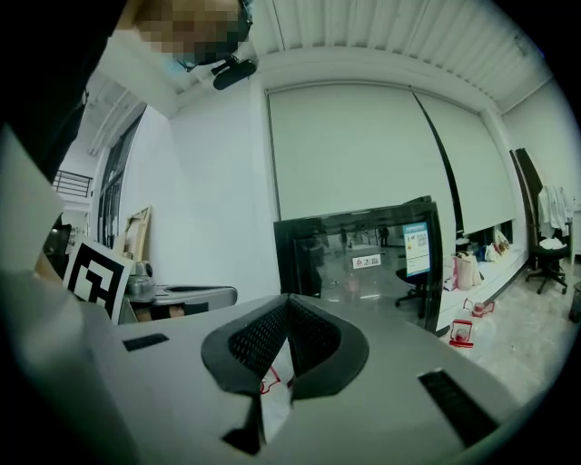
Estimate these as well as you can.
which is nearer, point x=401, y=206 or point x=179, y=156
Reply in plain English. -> I'd say point x=401, y=206.
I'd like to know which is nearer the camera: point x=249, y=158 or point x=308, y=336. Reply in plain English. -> Should be point x=308, y=336.
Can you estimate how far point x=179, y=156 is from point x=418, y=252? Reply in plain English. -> The distance is about 73.1 inches.
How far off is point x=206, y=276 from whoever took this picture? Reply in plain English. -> 38.1 inches.
